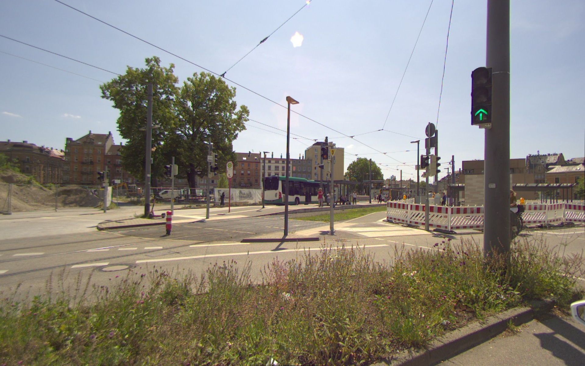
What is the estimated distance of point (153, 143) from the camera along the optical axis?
43508 millimetres

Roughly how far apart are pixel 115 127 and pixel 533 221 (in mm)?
50064

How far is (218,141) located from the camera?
53423 mm

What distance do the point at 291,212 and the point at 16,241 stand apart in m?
15.6

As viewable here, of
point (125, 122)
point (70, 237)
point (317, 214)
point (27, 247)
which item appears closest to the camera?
point (27, 247)

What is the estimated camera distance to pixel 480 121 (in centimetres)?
458

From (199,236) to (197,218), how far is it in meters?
6.52

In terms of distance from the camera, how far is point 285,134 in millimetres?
10377

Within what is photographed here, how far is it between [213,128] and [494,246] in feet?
158

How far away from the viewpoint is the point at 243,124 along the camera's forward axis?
55.4m

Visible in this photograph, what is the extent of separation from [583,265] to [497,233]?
343cm

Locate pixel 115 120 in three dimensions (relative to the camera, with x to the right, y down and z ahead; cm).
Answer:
(-2722, -948, 4553)

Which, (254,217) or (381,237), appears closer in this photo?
(381,237)

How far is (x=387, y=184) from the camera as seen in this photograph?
60.6 meters

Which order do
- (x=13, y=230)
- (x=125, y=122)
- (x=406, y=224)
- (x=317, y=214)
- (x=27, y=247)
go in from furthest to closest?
(x=125, y=122) > (x=317, y=214) > (x=406, y=224) > (x=13, y=230) > (x=27, y=247)

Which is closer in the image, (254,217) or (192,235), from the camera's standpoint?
(192,235)

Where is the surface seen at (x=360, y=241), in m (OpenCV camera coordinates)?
(2.08, 1.70, 9.50)

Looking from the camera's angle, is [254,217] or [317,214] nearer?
[254,217]

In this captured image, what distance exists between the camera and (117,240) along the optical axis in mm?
8877

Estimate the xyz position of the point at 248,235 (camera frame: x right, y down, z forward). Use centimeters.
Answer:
(-150, 156, 980)

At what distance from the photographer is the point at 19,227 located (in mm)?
11686

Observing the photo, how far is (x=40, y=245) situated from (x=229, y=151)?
140 feet

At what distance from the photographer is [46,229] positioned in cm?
1123
